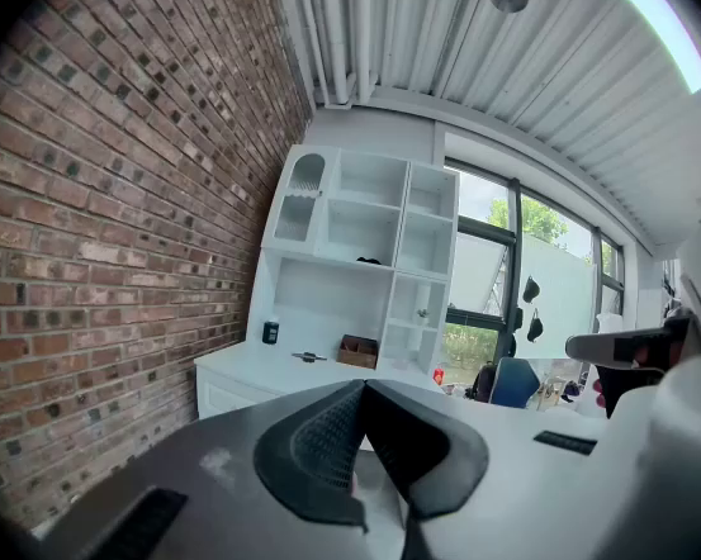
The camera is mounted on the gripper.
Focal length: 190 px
**Question:** Compare the depth of the surface at x=299, y=314 and the desk located at x=268, y=365. Which is farther? If something is missing from the image, reply 'absent'.
**Answer:** the surface at x=299, y=314

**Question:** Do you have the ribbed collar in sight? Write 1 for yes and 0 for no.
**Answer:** 0

